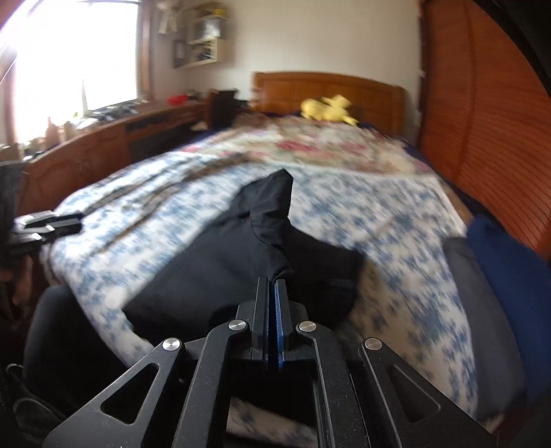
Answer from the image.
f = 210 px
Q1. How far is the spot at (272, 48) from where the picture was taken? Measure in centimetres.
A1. The depth is 154.9 centimetres.

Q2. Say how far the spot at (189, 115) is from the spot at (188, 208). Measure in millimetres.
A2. Around 1653 millimetres.

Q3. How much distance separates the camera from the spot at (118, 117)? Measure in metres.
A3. The camera is 1.181 metres from the spot at (118, 117).

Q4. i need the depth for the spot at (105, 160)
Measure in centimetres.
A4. The camera is 103.0 centimetres from the spot at (105, 160).

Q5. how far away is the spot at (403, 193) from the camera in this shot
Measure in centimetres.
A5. 60.5 centimetres, roughly.

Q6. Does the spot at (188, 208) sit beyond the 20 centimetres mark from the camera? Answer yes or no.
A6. yes

